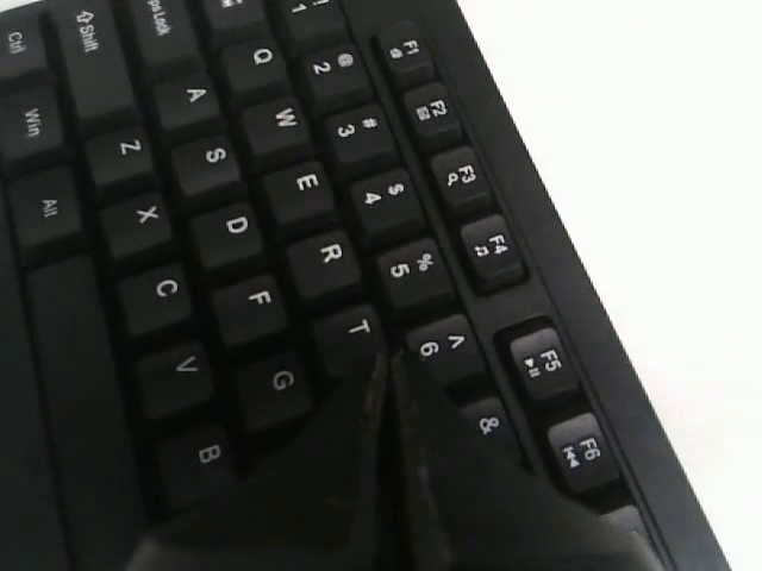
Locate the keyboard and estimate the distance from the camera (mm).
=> (216, 156), 142 millimetres
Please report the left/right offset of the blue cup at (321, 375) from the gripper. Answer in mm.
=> Blue cup not visible.
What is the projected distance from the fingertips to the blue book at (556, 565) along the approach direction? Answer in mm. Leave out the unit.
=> Not in this picture.
